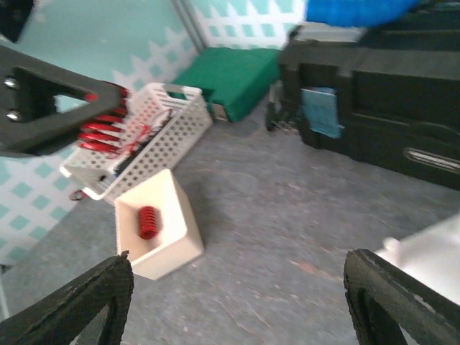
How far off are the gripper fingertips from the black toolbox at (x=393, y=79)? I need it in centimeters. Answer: Roughly 25.9cm.
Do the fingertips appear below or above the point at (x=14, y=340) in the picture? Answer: Above.
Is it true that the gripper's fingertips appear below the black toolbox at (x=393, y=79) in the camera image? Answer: Yes.
